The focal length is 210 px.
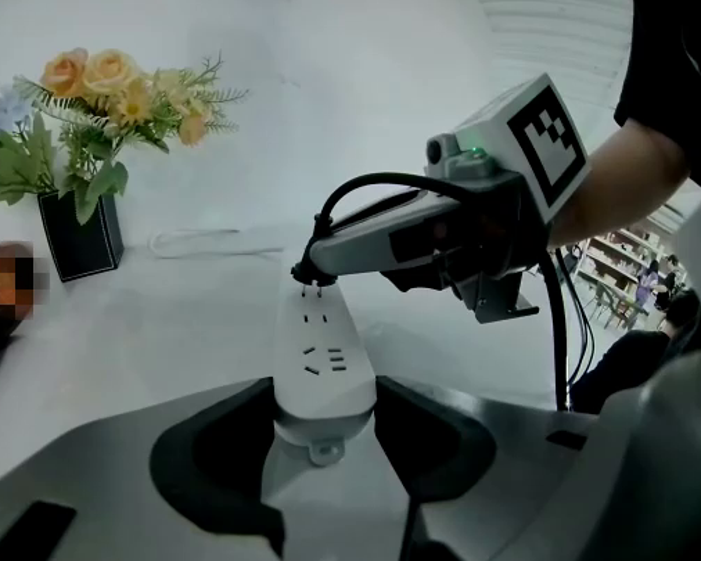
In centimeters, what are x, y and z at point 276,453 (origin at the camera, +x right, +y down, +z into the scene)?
(-3.6, 9.0, 8.4)

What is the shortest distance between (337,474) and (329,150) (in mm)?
575

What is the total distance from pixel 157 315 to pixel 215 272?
0.10 meters

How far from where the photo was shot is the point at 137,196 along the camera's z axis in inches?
8.77

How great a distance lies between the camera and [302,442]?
8.5 cm

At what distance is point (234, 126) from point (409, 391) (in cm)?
45.5

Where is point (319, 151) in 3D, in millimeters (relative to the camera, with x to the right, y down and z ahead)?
(-69, -312, 452)

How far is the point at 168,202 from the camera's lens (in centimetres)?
26.7

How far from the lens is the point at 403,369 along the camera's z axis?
0.512ft

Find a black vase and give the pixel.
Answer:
[82, 234]

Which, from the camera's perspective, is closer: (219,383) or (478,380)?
(219,383)

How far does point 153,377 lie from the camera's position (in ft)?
0.32

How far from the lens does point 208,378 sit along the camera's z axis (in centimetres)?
11.4

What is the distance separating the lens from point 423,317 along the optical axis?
225 mm

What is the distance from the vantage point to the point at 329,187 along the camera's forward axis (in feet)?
1.71

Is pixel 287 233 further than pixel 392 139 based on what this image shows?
No

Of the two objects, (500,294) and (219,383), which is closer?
(219,383)

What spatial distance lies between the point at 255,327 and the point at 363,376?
4.47 inches

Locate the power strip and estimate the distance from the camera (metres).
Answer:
(323, 349), 0.105 metres
